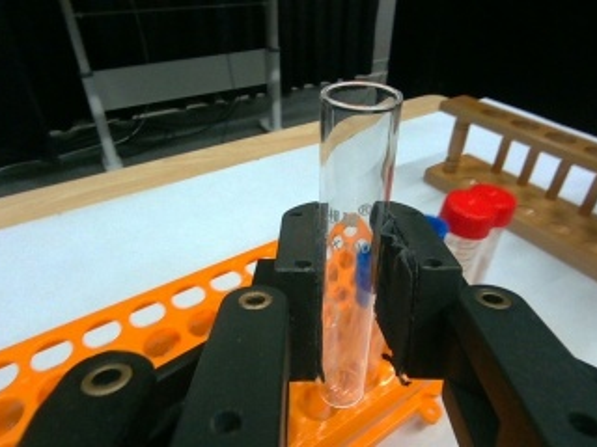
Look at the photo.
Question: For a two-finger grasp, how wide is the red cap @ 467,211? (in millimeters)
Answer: 20 millimeters.

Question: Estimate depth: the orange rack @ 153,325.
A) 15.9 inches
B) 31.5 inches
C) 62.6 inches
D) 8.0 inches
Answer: D

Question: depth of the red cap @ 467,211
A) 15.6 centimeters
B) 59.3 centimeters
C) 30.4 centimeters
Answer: A

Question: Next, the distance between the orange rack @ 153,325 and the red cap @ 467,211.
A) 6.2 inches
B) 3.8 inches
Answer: A

